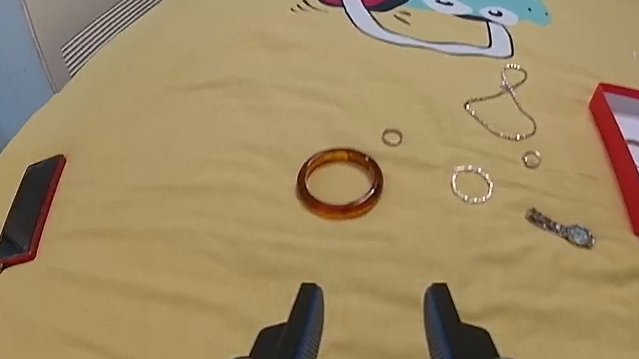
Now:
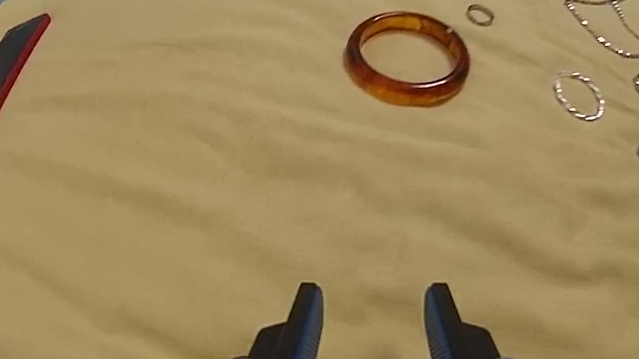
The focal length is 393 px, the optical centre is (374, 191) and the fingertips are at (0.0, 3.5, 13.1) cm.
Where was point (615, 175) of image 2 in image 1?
[503, 239]
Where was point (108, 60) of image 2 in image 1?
[125, 200]
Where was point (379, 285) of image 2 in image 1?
[333, 337]
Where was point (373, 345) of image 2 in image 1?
out of view
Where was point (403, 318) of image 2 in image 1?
[357, 357]
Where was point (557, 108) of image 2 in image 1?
[453, 199]
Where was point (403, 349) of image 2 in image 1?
out of view
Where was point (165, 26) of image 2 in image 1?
[164, 173]
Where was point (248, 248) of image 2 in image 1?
[251, 324]
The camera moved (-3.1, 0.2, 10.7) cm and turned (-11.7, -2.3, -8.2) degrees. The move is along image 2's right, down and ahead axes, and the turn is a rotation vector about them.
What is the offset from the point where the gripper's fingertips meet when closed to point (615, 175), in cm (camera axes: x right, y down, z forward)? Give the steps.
In image 1: (503, 239)
Lens distortion: too large to triangulate
Estimated depth ≈ 21.2 cm
Right of the camera ≈ 15.1 cm
Down from the camera ≈ -1.0 cm
Offset = (right, down, depth) - fingertips = (15.1, -1.0, 21.2) - (0.0, 3.5, 13.1) = (15.1, -4.5, 8.1) cm
Between the fingers? no
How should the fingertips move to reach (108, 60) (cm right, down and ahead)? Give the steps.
In image 1: (125, 200)
Lens distortion: too large to triangulate
Estimated depth ≈ 22.6 cm
Right of the camera ≈ -19.4 cm
Down from the camera ≈ -9.6 cm
Offset = (right, down, depth) - fingertips = (-19.4, -9.6, 22.6) - (0.0, 3.5, 13.1) = (-19.4, -13.1, 9.5) cm
Between the fingers? no
